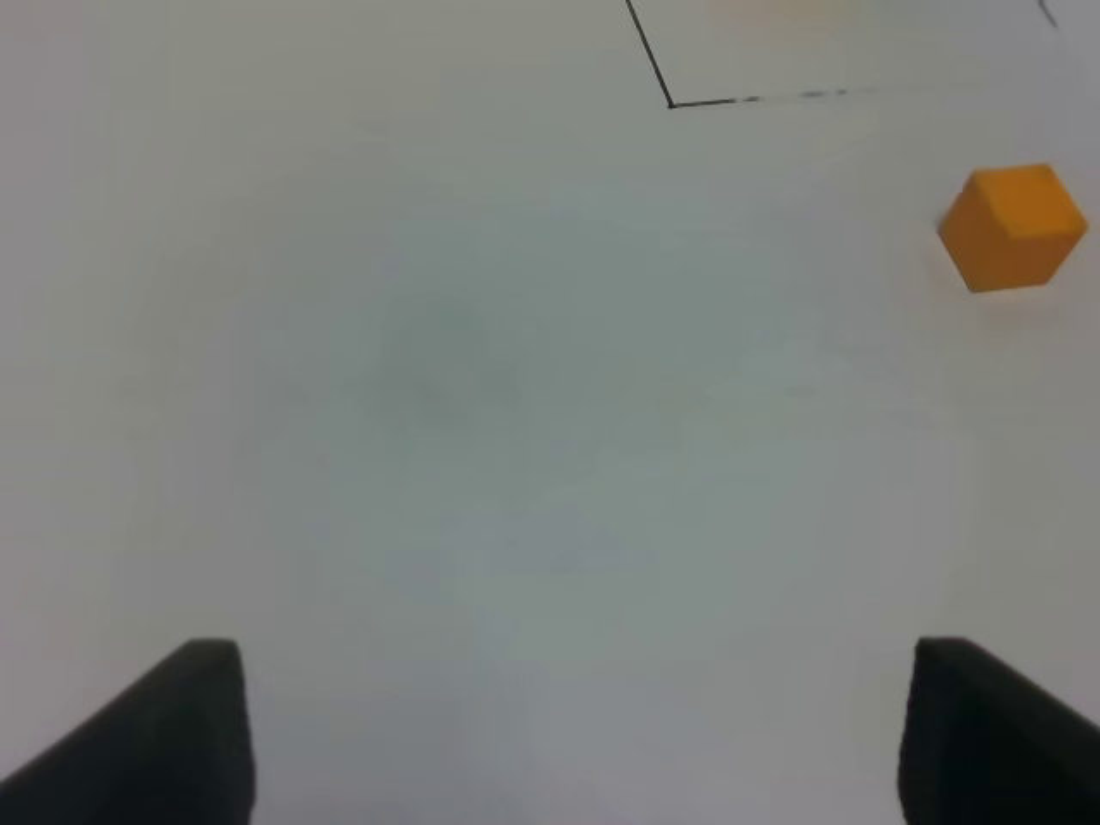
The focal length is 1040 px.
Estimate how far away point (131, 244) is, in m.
0.436
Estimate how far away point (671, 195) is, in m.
0.479
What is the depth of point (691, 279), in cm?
44.9
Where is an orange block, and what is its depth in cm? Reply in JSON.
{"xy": [1014, 224], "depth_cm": 43.5}
